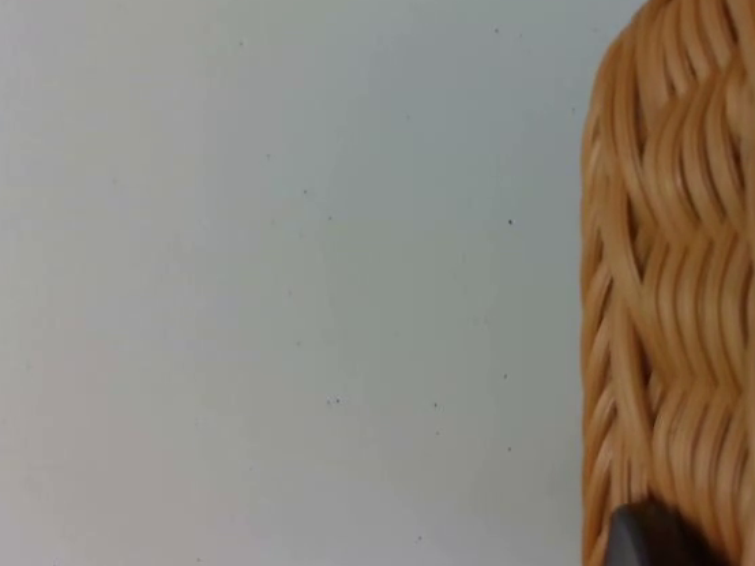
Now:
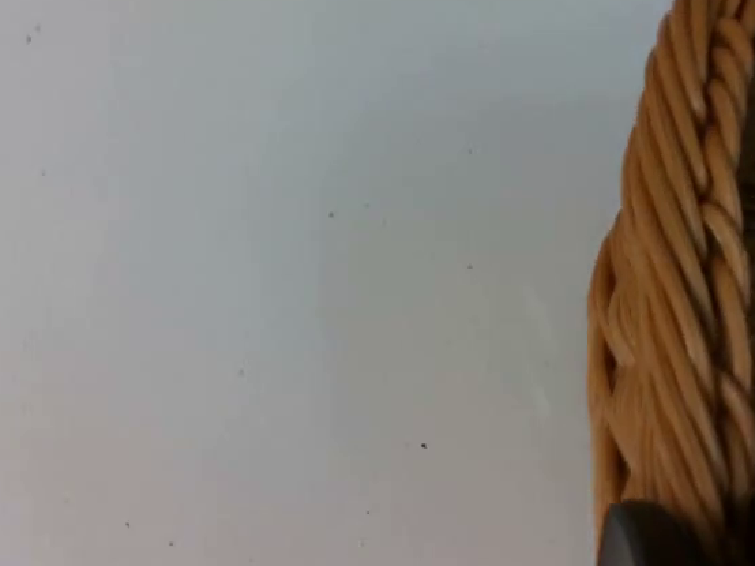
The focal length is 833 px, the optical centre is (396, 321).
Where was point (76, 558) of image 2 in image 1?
[268, 210]
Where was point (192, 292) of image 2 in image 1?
[390, 59]
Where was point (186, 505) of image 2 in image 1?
[350, 204]
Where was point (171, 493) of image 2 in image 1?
[342, 191]
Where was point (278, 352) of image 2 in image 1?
[436, 125]
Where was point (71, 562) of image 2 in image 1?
[264, 211]
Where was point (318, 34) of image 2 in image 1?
out of view
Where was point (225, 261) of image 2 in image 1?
[417, 47]
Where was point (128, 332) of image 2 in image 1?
[341, 67]
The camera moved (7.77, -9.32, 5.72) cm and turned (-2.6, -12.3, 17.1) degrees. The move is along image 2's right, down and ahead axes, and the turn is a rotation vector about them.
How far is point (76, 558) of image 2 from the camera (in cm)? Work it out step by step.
Match in image 1: (268, 210)
Lens distortion: small
Without the rotation = (268, 210) rotated by (2.6, 12.3, -17.1) degrees = (413, 189)
Disparity in y = 189 − 558 = -369 px
Pixels from centre = 189 − 321 = -132 px
Depth = (focal length × move down − pixels from centre × move ahead) ÷ disparity = (833 × (-9.32) − (-132) × 5.72) ÷ (-369) = (-7763.56 − (-755.04)) ÷ (-369) = -7008.52 ÷ (-369) = 19.0 cm
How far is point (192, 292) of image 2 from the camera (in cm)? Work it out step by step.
Match in image 1: (390, 59)
Lens distortion: small
Without the rotation = (390, 59) rotated by (2.6, 12.3, -17.1) degrees = (484, 1)
Disparity in x = 484 − 192 = 292 px
Pixels from centre = 484 − 396 = 88 px
Depth = (focal length × move right − pixels from centre × move ahead) ÷ disparity = (833 × 7.77 − 88 × 5.72) ÷ 292 = (6472.41 − 503.36) ÷ 292 = 5969.05 ÷ 292 = 20.4 cm
